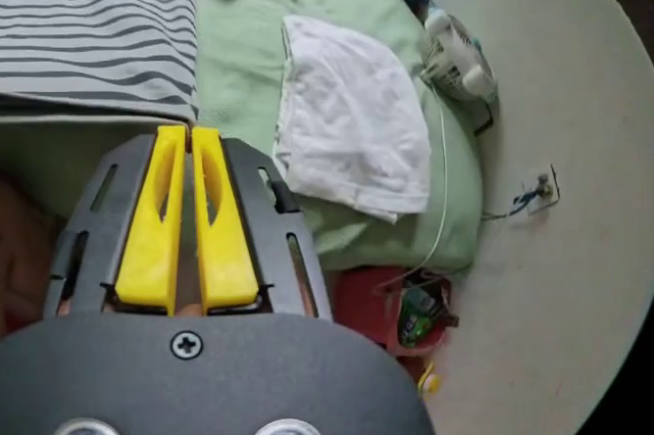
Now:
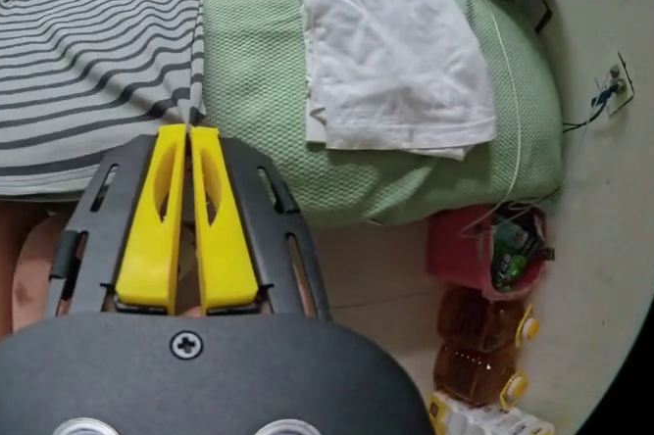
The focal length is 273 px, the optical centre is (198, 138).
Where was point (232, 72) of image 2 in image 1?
[213, 97]
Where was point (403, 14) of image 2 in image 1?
[371, 92]
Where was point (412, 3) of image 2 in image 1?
[380, 85]
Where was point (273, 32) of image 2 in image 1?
[256, 74]
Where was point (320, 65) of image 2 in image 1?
[293, 115]
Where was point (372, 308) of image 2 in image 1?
hidden
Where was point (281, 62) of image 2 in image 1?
[258, 102]
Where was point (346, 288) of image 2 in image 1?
hidden
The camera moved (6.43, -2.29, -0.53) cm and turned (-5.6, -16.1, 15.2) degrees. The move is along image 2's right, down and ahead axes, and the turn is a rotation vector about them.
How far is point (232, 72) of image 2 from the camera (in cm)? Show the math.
Same point in image 1: (213, 97)
Lens distortion: small
Without the rotation = (213, 97) rotated by (5.6, 16.1, -15.2) degrees = (277, 53)
Parallax in x = 277 − 232 = 45 px
Pixels from centre = 277 − 198 = 79 px
Depth = (focal length × move right − pixels from centre × move ahead) ÷ parallax = (273 × 6.43 − 79 × (-0.53)) ÷ 45 = (1755.39 − (-41.87)) ÷ 45 = 1797.26 ÷ 45 = 39.9 cm
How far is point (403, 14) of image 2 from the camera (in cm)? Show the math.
Same point in image 1: (371, 92)
Lens distortion: too large to triangulate
Depth ≈ 33.4 cm
